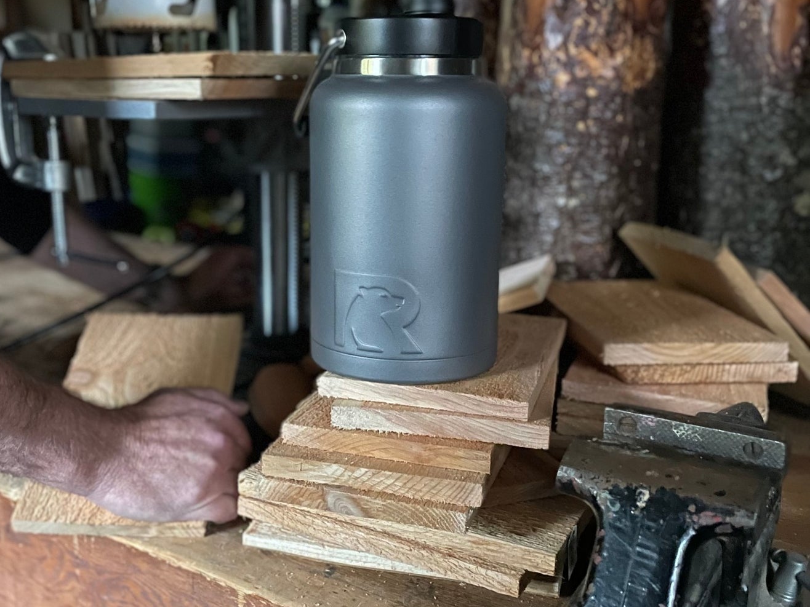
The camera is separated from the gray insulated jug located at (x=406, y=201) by 33.3 in.
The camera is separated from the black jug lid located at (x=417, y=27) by 33.2 in.
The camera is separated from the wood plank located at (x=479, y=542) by 33.8 in.
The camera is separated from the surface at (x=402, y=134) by 32.8 in.
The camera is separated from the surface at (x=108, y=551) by 40.0 in.
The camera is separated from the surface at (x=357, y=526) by 34.9 in.
